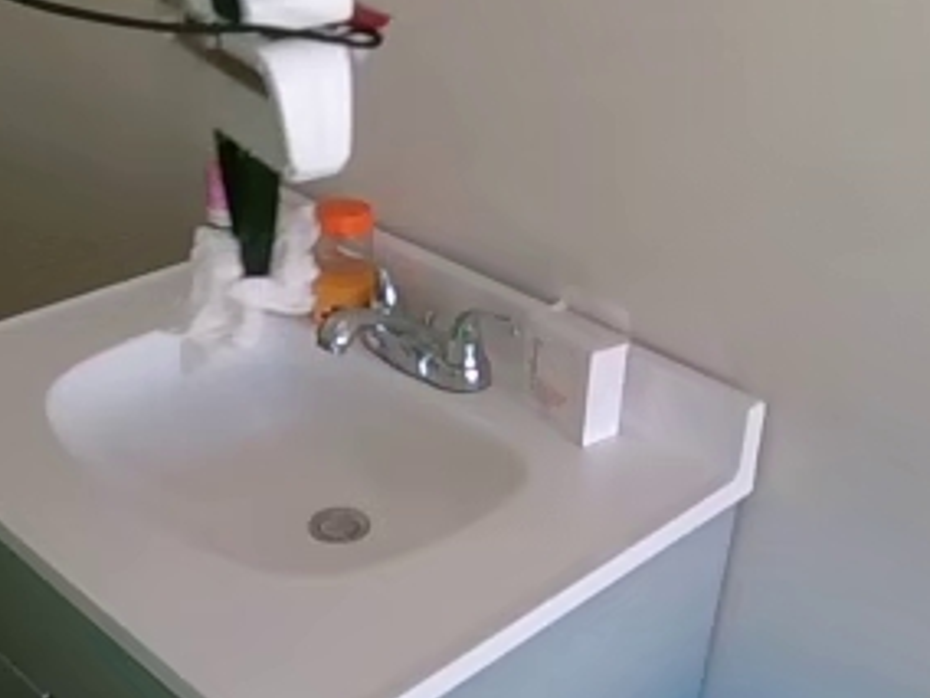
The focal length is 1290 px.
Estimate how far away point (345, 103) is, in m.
0.712
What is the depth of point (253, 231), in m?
0.819
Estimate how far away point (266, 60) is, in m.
0.687
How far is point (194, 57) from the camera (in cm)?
78.6
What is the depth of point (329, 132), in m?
0.714
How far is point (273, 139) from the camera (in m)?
0.723
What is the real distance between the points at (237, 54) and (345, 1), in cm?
7.8
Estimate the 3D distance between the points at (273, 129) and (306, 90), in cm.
3.4
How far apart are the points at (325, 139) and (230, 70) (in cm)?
8.3
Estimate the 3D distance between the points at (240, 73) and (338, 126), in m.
0.074
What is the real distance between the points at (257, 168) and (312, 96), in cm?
10.1
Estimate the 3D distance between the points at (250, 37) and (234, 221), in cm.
15.5
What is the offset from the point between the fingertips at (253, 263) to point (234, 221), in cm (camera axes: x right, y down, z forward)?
-1.0, -2.4, -1.9
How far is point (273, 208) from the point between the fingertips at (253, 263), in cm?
4.6
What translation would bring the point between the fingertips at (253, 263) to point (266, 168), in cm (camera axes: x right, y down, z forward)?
1.6, -4.9, -5.2
